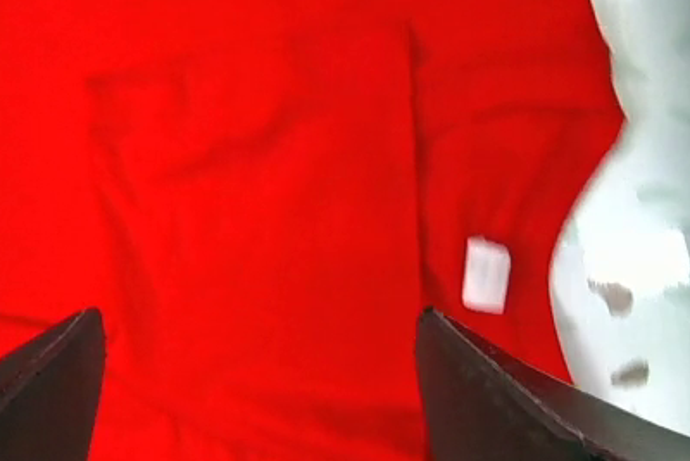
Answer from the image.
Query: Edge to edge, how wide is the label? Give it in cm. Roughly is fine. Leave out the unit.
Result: 2
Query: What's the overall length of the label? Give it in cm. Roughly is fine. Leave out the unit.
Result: 3
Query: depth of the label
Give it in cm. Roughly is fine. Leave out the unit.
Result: 29
